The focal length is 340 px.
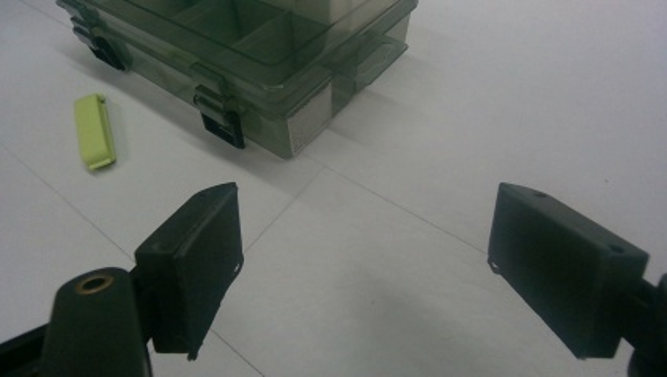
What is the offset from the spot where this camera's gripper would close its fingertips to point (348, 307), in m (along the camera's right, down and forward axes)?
(-0.003, 0.042, 0.027)

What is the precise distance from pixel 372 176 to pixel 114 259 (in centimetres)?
12.7

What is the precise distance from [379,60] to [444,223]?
0.300 ft

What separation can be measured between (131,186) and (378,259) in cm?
13.2

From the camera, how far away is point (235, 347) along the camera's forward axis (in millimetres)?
131

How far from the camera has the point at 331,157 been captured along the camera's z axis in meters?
0.185

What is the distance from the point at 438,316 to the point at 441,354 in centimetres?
1.4

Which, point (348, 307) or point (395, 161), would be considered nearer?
point (348, 307)

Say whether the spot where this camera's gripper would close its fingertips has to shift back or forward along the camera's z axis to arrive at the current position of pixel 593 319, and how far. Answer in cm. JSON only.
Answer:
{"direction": "back", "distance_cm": 4.6}

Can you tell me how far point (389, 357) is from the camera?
12.8 cm

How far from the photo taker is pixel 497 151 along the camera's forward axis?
18.6cm

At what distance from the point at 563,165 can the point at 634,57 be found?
12.7 centimetres

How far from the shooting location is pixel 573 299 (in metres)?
0.070

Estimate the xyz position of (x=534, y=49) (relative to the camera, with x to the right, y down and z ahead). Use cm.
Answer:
(14.3, -9.8, 24.1)

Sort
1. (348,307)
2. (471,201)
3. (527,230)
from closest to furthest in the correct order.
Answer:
(527,230), (348,307), (471,201)

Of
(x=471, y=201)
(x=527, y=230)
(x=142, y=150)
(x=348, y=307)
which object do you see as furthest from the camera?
(x=142, y=150)

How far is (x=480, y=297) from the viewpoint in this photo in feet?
0.461

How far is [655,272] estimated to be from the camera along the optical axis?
14.5 cm

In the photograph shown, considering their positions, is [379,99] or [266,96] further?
[379,99]

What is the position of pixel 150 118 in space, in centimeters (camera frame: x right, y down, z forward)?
(-11.1, -4.2, 20.6)

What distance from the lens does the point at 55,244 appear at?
0.520 feet

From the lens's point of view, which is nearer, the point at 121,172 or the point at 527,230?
the point at 527,230

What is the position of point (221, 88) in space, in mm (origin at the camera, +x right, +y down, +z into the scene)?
(-53, -47, 160)

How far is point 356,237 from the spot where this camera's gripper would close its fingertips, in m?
0.048

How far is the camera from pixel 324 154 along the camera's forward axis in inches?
7.33

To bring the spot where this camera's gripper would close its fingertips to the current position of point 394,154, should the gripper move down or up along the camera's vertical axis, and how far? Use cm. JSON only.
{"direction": "up", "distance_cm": 2.5}

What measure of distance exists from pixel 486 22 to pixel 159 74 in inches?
9.38
